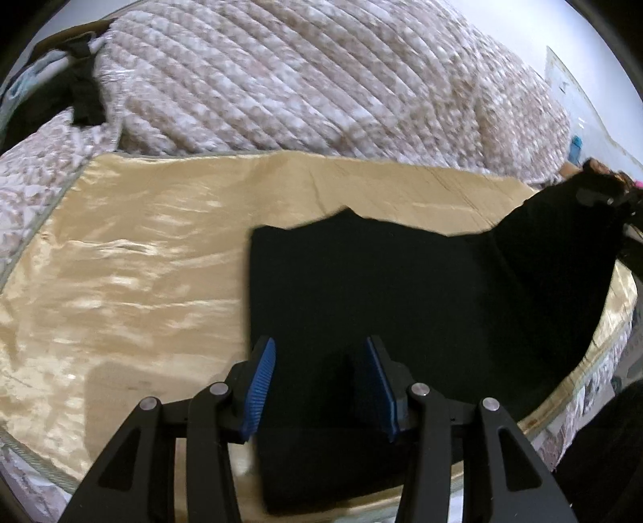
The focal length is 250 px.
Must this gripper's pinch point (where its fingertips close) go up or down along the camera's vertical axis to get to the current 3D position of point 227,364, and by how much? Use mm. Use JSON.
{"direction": "down", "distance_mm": 20}

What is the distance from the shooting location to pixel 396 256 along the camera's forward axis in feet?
0.650

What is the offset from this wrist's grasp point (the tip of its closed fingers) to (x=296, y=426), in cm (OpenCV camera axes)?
(-1.0, 4.1, -2.2)

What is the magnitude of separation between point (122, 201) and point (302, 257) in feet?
0.902

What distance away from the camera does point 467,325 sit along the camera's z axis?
0.517ft

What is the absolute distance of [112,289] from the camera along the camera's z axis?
0.536 feet

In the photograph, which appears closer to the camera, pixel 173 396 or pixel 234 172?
pixel 173 396

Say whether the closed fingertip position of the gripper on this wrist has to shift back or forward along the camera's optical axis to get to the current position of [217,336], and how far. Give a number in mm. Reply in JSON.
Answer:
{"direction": "forward", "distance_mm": 21}

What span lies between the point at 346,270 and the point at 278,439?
12.4 centimetres

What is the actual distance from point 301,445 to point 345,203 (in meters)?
0.258

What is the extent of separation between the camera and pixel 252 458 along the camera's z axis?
0.326ft

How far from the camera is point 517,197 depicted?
1.288 ft

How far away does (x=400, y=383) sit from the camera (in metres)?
0.079

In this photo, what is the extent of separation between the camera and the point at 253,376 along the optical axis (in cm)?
8.4

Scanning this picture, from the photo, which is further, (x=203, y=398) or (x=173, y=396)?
(x=173, y=396)

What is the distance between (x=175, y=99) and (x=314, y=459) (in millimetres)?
544

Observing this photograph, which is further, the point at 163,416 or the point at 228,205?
the point at 228,205

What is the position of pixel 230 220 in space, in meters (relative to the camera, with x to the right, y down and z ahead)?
(-0.097, -0.061, 0.257)

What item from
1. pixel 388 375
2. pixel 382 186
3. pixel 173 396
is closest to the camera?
pixel 388 375

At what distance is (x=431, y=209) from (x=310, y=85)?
1.072ft

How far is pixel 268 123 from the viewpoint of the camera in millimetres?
388

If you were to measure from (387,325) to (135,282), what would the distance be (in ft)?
0.692

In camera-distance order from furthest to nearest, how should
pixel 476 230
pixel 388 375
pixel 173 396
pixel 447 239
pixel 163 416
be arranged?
pixel 476 230
pixel 447 239
pixel 173 396
pixel 388 375
pixel 163 416

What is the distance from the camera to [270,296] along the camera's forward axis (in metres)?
0.165

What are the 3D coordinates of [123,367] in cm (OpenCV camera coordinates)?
(-13.0, 6.1, 11.9)

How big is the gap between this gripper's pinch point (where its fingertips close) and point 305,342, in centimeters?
1.5

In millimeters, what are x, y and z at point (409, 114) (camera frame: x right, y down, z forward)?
(190, -332, 404)
